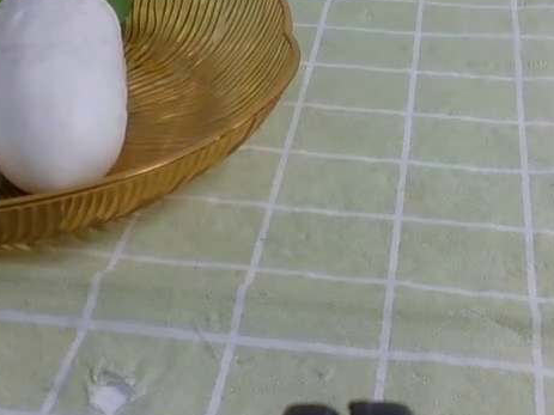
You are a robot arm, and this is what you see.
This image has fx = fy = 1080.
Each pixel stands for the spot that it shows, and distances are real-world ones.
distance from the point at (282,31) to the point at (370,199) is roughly 9.3 centimetres
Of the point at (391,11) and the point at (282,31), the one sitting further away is the point at (391,11).
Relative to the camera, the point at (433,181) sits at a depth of 42.5 centimetres.
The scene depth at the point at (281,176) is 42.6 centimetres.
